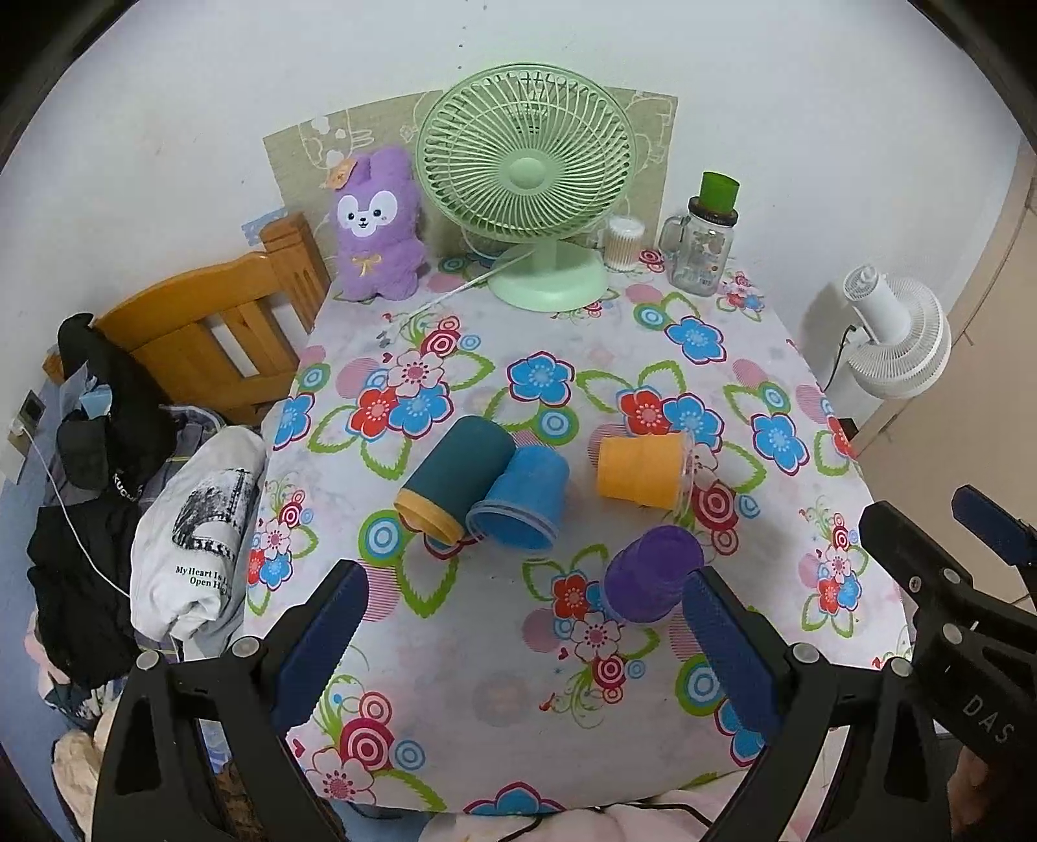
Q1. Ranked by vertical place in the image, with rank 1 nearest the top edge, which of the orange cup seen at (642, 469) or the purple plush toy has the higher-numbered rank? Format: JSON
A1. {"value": "the orange cup"}

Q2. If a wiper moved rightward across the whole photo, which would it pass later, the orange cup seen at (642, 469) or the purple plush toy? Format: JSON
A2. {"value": "the orange cup"}

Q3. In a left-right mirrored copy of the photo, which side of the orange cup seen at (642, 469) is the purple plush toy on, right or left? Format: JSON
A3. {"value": "right"}

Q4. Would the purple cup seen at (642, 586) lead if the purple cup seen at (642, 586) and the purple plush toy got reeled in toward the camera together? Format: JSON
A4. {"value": "yes"}

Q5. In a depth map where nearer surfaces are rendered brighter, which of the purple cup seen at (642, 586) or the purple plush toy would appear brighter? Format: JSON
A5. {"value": "the purple cup"}

